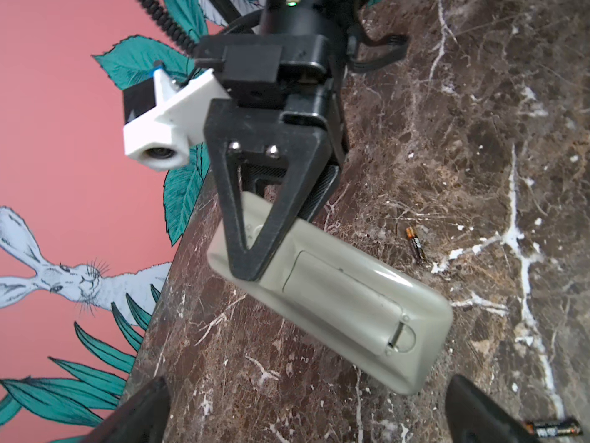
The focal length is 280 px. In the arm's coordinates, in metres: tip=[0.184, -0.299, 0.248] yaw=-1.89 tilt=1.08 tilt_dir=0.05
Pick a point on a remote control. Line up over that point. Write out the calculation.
Remote control: pixel (346, 300)
Where the gripper would land: (441, 393)
Error right in the picture ≈ 0.002 m
Error up in the picture ≈ 0.038 m
Picture right, in the arm's axes = (cos(yaw), sin(yaw)) = (cos(-1.89), sin(-1.89)) = (-0.314, -0.949)
Picture up, in the arm's axes = (-sin(yaw), cos(yaw)) = (0.949, -0.314)
Move = error right × picture right + error up × picture up = 0.002 × (-0.314, -0.949) + 0.038 × (0.949, -0.314) = (0.035, -0.014) m
Goal = tip + move = (0.184, -0.299) + (0.035, -0.014) = (0.219, -0.313) m
Length of the move = √(0.035² + (-0.014)²) = 0.038 m
Lined up already (within 0.02 m)? 0.038 ≥ 0.02, so no
